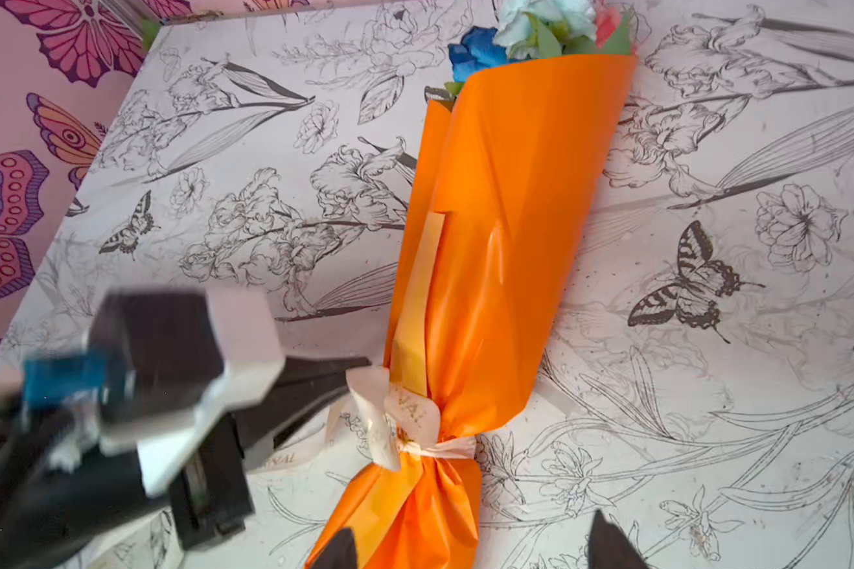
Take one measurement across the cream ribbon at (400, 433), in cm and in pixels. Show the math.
True span: about 4.5 cm
Edges: (384, 467), (419, 395)
Span in pixels = sqrt((419 - 384)^2 + (467 - 395)^2) = 80 px
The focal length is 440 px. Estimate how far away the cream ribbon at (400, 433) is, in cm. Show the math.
Distance = focal length * true span / span in pixels = 440 * 4.5 / 80 = 24.8 cm
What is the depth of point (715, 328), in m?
0.31
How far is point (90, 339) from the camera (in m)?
0.13
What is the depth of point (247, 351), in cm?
14.1
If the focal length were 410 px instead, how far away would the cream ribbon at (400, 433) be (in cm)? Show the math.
Distance = focal length * true span / span in pixels = 410 * 4.5 / 80 = 23.1 cm
